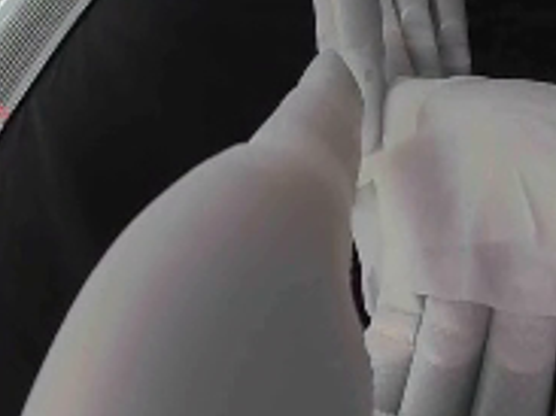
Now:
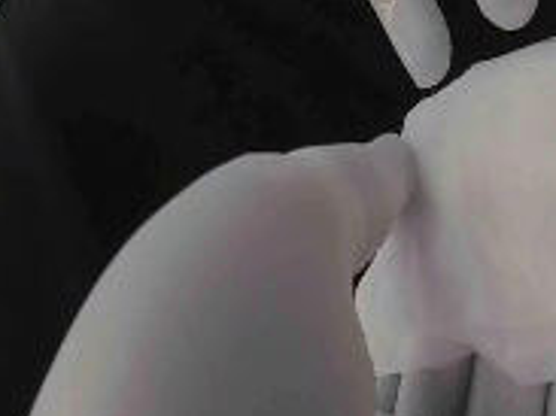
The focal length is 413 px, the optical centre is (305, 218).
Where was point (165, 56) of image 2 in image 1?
[193, 124]
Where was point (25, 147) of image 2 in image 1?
[55, 220]
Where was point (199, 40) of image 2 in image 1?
[227, 106]
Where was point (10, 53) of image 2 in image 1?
[44, 128]
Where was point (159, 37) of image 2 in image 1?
[187, 106]
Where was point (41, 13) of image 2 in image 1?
[74, 89]
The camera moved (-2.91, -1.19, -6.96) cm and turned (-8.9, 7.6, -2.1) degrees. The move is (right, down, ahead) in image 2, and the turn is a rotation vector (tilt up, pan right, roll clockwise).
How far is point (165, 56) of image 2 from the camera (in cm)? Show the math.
Same point in image 1: (193, 124)
Lens distortion: too large to triangulate
Depth ≈ 81.5 cm
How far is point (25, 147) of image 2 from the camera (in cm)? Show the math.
Same point in image 1: (55, 220)
Lens distortion: too large to triangulate
Depth ≈ 81.4 cm
